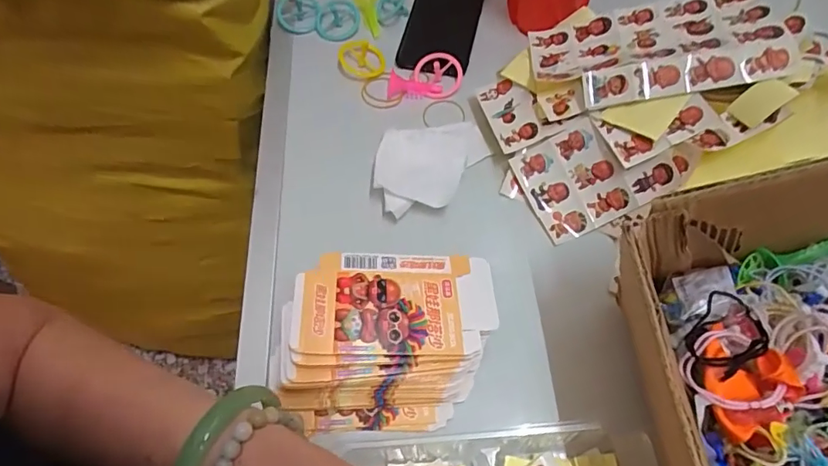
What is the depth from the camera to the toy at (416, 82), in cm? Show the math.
Opposite edges: (388, 77), (463, 75)
True span across the view ≈ 7.8 cm
Span in the image = √((463 − 388)² + (77 − 75)²) = 75 px
Focal length ≈ 510 px
Depth = focal length × true span / span in the image = 510 × 7.8 / 75 = 53.0 cm
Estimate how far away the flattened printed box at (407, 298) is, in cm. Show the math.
Opposite edges: (294, 303), (496, 303)
True span across the view ≈ 14.8 cm
Span in the image = 496 − 294 = 202 px
Depth = focal length × true span / span in the image = 510 × 14.8 / 202 = 37.4 cm
